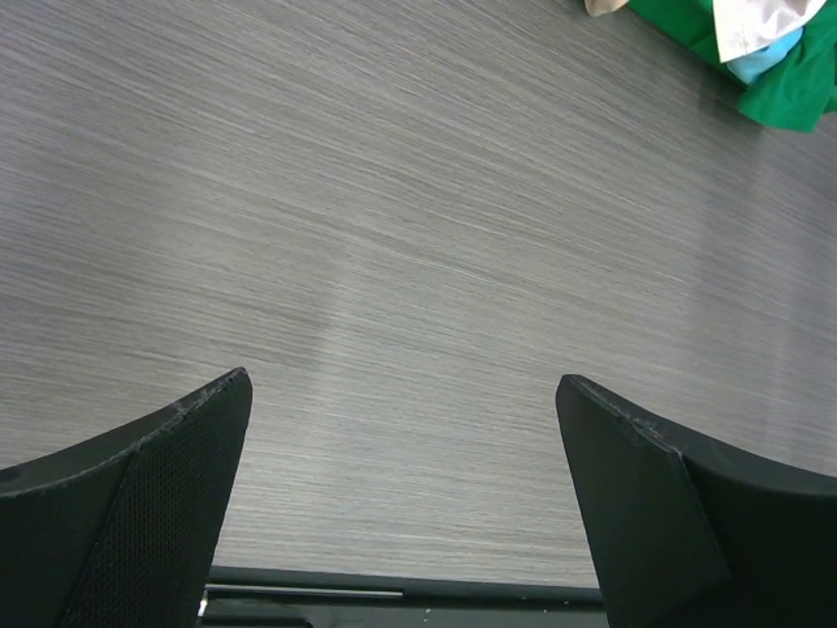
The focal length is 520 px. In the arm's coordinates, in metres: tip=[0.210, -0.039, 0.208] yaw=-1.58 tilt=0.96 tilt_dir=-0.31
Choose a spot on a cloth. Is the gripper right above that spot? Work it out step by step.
Cloth: at (751, 66)
Spot straight below the gripper: (291, 350)
Offset right in the picture: about 0.355 m
Offset up in the picture: about 0.226 m
Picture right, in the arm's axes = (cos(yaw), sin(yaw)) = (cos(-1.58), sin(-1.58)) = (-0.009, -1.000)
Picture up, in the arm's axes = (-sin(yaw), cos(yaw)) = (1.000, -0.009)
Move = offset right * picture right + offset up * picture up = 0.355 * (-0.009, -1.000) + 0.226 * (1.000, -0.009) = (0.223, -0.357) m
Goal = tip + move = (0.210, -0.039) + (0.223, -0.357) = (0.433, -0.396) m
Length of the move = sqrt(0.223^2 + (-0.357)^2) = 0.421 m
Lined up (within 0.02 m)? 0.421 >= 0.02, so no
